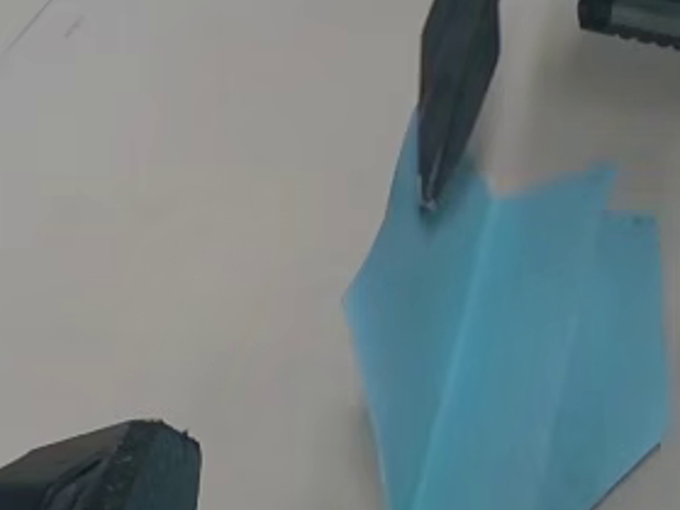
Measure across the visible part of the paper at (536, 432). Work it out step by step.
True size ≈ 6.3 cm
Edges: (380, 443), (664, 424)
Apparent size = √((664 - 380)² + (443 - 424)²) = 285 px
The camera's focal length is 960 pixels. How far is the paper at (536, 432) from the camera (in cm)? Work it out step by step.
Depth = focal length · true size / apparent size = 960 · 6.3 / 285 = 21.2 cm
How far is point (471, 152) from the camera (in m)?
0.266
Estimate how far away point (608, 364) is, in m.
0.220
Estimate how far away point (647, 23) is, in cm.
22.1
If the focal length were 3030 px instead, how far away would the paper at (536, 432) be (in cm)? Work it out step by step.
Depth = focal length · true size / apparent size = 3030 · 6.3 / 285 = 67.0 cm
